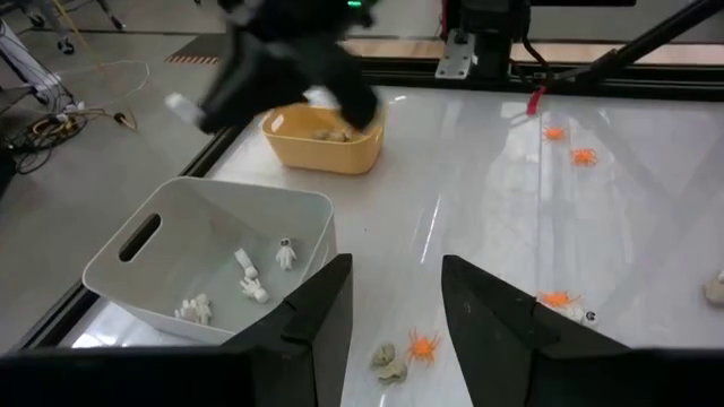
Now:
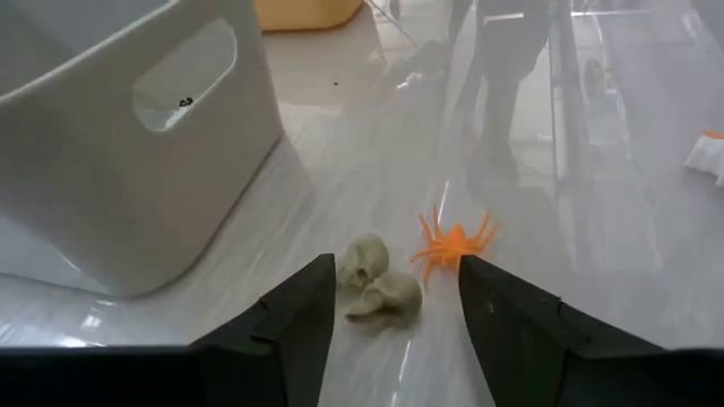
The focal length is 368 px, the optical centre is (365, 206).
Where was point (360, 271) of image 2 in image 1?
[383, 358]
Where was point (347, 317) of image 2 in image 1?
[378, 378]
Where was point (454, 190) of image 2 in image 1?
[424, 315]
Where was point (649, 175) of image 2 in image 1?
hidden
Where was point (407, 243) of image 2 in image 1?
[402, 343]
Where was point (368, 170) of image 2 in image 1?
[384, 298]
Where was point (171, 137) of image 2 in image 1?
hidden
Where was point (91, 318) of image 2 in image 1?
hidden
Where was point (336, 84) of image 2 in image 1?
[366, 230]
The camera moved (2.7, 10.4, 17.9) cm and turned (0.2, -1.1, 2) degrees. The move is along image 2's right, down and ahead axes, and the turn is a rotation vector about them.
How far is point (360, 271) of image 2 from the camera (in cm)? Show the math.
In image 1: (383, 358)
Lens distortion: small
Without the rotation = (383, 358) rotated by (-0.2, 1.1, -2) degrees = (395, 359)
Shift in y = 359 - 271 = 88 px
Pixels from centre = 359 - 206 = 153 px
Depth = (focal length * move down - pixels from centre * move ahead) / shift = (368 * 10.4 - 153 * 17.9) / 88 = (3827.2 - 2738.7) / 88 = 1088.5 / 88 = 12.4 cm
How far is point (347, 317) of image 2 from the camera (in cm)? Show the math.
In image 1: (378, 378)
Lens distortion: small
Without the rotation = (378, 378) rotated by (-0.2, 1.1, -2) degrees = (391, 379)
Shift in y = 379 - 317 = 62 px
Pixels from centre = 379 - 206 = 173 px
Depth = (focal length * move down - pixels from centre * move ahead) / shift = (368 * 10.4 - 173 * 17.9) / 62 = (3827.2 - 3096.7) / 62 = 730.5 / 62 = 11.8 cm
